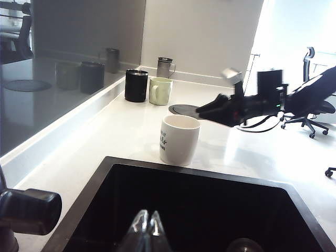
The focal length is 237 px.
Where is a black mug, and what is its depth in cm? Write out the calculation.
Position in the image: (135, 85)
Edge pixels: (125, 85), (146, 87)
Size in pixels = √((146 - 125)² + (87 - 85)²) = 21 px
Physical size ≈ 8.0 cm
Depth = focal length · physical size / size in pixels = 237 · 8.0 / 21 = 90.3 cm
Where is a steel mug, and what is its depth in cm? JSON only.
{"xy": [165, 68], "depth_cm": 129.3}
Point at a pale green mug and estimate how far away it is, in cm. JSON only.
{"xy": [160, 91], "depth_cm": 87.3}
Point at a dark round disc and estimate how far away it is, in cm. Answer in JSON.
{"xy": [183, 109], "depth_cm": 88.7}
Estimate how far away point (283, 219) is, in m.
0.45
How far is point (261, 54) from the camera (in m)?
3.62
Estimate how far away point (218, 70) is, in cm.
137.1
